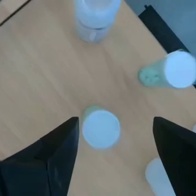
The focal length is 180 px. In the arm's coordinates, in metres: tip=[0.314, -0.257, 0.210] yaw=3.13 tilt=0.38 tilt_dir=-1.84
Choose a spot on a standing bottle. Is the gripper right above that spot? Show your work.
Standing bottle: pixel (101, 128)
Spot straight below the gripper: (110, 124)
Gap right in the image ≈ -0.007 m
Gap up in the image ≈ -0.003 m
Image right, in the arm's axes = (cos(yaw), sin(yaw)) = (cos(3.13), sin(3.13)) = (-1.000, 0.012)
Image up, in the arm's axes = (-sin(yaw), cos(yaw)) = (-0.012, -1.000)
Move = gap right · image right + gap up · image up = -0.007 · (-1.000, 0.012) + (-0.003) · (-0.012, -1.000) = (0.007, 0.003) m
Target = tip + move = (0.314, -0.257) + (0.007, 0.003) = (0.321, -0.254) m
Length of the move = √(0.007² + 0.003²) = 0.008 m
Lined up (within 0.02 m)? 0.008 < 0.02, so yes
